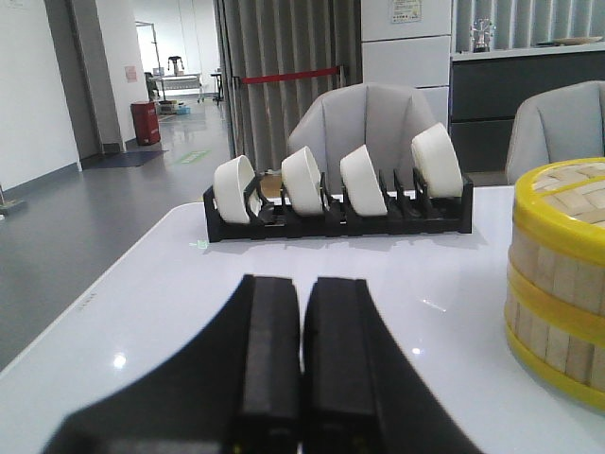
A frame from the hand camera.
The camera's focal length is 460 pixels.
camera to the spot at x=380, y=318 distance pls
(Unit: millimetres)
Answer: 98 millimetres
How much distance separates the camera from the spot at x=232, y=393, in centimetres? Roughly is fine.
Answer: 7 centimetres
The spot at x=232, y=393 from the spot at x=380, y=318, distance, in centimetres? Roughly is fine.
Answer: 4 centimetres
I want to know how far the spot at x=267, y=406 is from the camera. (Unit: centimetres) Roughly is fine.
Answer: 7 centimetres
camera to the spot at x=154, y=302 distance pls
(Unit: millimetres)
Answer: 557 millimetres
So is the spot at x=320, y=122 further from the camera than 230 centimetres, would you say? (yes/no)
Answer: no
